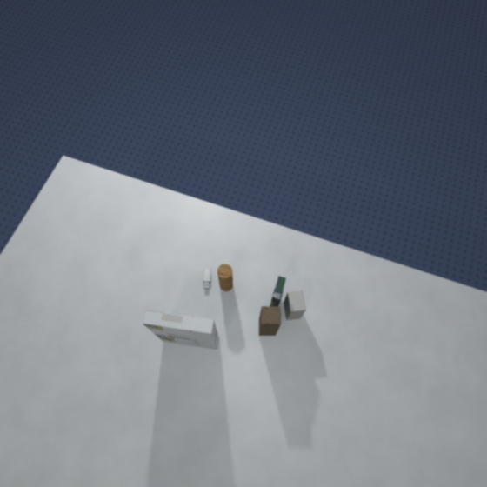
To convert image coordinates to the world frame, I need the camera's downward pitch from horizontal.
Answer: 68°
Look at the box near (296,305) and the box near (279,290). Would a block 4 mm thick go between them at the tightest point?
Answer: Yep
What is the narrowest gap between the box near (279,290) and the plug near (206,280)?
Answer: 111 mm
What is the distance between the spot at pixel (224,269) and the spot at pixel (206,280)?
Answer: 75 mm
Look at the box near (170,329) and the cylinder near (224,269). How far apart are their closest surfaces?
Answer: 82 mm
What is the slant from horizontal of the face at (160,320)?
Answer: 0°
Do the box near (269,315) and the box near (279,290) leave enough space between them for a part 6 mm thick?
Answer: Yep
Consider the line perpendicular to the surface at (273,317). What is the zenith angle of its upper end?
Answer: 0°
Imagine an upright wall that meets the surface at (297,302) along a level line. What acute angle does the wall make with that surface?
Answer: 90°
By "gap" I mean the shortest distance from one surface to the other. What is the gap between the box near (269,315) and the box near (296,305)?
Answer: 19 mm
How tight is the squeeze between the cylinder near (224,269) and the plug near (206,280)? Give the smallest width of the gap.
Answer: 16 mm
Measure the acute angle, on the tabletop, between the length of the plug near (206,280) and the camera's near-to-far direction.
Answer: 0°
